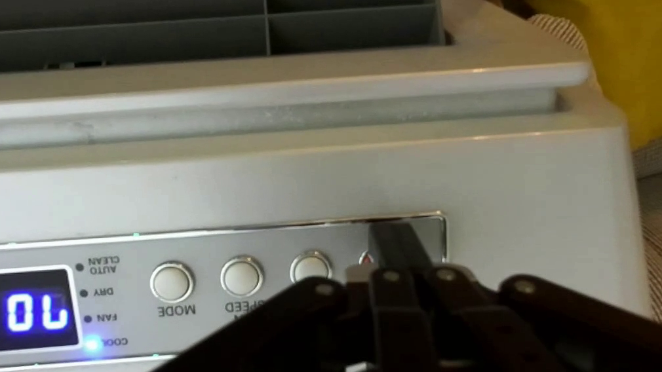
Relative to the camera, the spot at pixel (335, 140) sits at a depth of 17.6 centimetres.
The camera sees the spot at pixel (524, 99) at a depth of 19.1 centimetres.
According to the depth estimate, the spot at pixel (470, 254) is 18.5 centimetres from the camera.
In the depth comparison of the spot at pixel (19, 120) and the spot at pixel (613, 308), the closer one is the spot at pixel (613, 308).
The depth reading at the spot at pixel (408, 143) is 17.5 centimetres.
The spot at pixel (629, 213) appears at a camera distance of 19.0 centimetres.
